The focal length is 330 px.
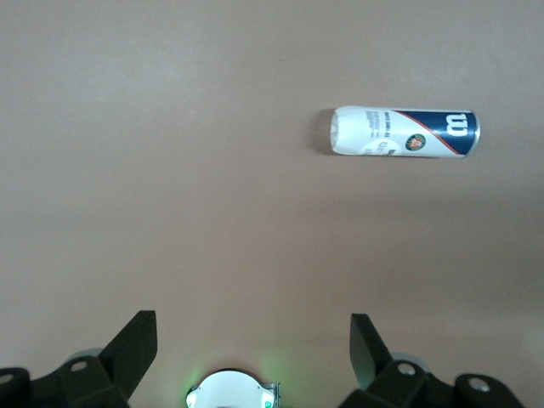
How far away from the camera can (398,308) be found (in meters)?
0.661

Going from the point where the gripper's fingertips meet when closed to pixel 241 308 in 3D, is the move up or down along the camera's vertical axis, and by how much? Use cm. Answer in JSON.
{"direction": "down", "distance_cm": 14.0}

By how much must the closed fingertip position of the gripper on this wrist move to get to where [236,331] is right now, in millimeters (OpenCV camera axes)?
(-67, 192, 508)

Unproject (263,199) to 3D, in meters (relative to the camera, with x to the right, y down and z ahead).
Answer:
(-0.021, -0.015, 0.590)

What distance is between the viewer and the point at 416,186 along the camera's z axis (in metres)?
0.586

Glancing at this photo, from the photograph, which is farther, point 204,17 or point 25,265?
point 25,265

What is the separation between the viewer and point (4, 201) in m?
0.585

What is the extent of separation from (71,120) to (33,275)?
31.7 centimetres

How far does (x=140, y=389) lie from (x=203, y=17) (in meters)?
0.745

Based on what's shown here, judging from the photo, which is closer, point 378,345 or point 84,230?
point 378,345

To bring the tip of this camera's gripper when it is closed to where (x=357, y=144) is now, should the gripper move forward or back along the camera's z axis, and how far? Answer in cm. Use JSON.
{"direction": "forward", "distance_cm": 33.2}

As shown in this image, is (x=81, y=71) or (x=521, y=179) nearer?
(x=81, y=71)

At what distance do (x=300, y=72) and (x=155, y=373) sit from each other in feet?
2.192

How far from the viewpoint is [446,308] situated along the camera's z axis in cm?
66.2

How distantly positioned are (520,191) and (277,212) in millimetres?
442

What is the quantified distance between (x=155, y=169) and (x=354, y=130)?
33.9 centimetres

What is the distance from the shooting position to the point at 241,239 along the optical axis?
612mm

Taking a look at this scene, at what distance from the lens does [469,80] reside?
1.750 ft

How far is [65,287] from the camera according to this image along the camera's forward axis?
63.8cm

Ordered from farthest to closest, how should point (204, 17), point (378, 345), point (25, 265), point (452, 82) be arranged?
1. point (25, 265)
2. point (452, 82)
3. point (204, 17)
4. point (378, 345)

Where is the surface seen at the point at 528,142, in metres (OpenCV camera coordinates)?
(0.439, -0.113, 0.565)

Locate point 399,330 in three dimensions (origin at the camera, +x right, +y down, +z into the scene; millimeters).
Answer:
(258, 253, 675)

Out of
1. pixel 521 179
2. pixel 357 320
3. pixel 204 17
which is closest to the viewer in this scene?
pixel 357 320

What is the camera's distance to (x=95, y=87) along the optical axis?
52.9 centimetres

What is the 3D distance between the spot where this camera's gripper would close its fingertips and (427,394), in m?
0.087

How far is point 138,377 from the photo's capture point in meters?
0.133

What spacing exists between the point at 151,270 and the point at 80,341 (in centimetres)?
23.2
